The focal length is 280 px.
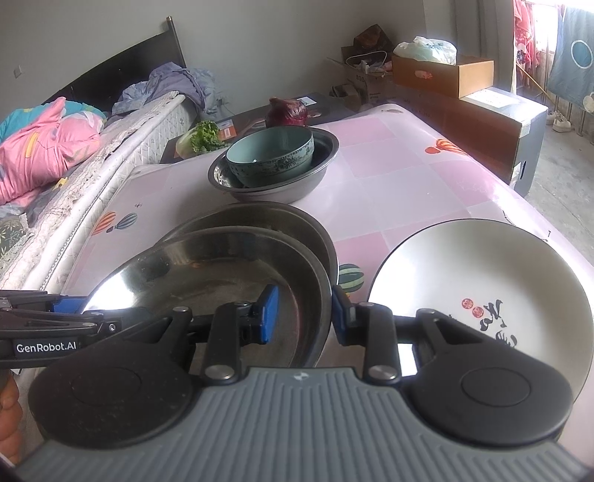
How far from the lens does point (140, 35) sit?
127.6cm

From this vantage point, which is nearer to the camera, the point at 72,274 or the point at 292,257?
the point at 292,257

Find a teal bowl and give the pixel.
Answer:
(271, 154)

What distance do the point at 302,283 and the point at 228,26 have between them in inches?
73.10

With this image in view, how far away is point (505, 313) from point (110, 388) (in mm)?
243

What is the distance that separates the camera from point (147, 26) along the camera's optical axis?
1253 millimetres

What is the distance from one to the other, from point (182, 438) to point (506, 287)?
9.65 inches

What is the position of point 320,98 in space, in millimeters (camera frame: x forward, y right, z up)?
(827, 63, 414)

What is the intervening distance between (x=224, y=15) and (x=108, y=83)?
90.5cm

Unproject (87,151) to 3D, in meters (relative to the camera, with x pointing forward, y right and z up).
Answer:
(0.671, -0.684, 0.243)

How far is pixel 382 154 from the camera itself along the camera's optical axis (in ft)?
1.252

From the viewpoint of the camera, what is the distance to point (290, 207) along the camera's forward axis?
0.843 feet

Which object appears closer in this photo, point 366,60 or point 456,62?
point 456,62

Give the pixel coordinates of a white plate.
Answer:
(482,289)

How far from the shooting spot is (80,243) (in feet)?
1.547

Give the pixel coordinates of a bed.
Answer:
(56, 155)

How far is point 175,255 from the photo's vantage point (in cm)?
20.2

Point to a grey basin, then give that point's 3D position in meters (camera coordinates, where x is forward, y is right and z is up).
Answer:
(297, 185), at (0.300, -0.004, 0.045)

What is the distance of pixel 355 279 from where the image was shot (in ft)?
0.761

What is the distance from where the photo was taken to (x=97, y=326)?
0.119 metres

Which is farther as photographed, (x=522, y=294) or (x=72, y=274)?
(x=72, y=274)
